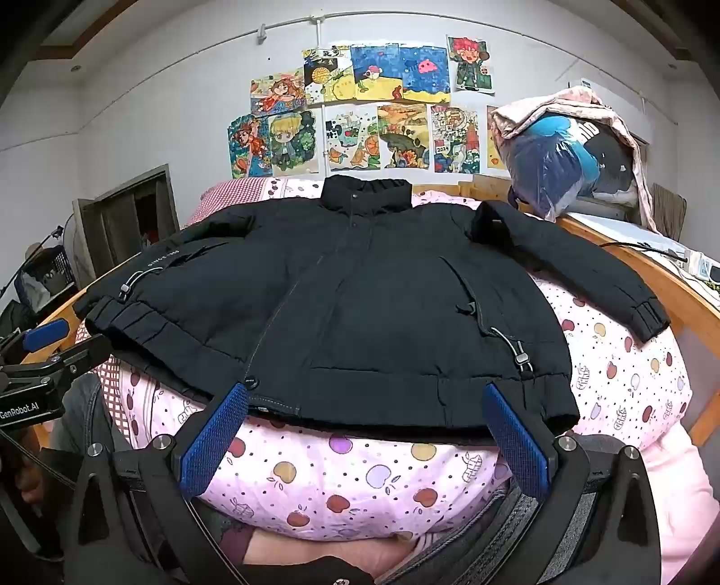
How much farther from the viewer is the spot at (337, 167) than the spot at (224, 319)?
[A] 109.9 cm
[B] 53.0 cm
-> [A]
Check whether the distance from the camera to the spot at (425, 333) is below 40 cm.
[A] Yes
[B] No
-> [A]
please estimate depth for the spot at (461, 398)
[A] 81.3 cm
[B] 17.4 cm
[C] 37.7 cm
-> [B]
What is the true 3D distance from the spot at (461, 398) to the spot at (229, 95)?
[A] 322.4 cm
[B] 173.7 cm
-> [B]
how far is the spot at (224, 319) from the spot at (151, 375) in real life
[A] 8.7 cm
[B] 18.3 cm
-> [A]
